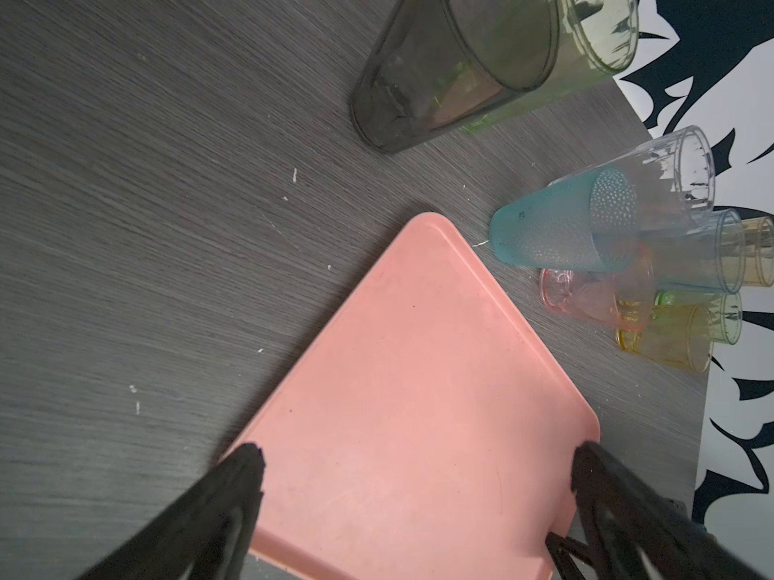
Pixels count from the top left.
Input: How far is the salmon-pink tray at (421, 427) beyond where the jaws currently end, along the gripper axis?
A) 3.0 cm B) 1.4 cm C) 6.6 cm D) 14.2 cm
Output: D) 14.2 cm
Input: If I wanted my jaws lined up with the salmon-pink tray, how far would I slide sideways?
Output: right 0.8 cm
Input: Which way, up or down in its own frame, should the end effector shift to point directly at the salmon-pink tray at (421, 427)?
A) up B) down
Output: B) down
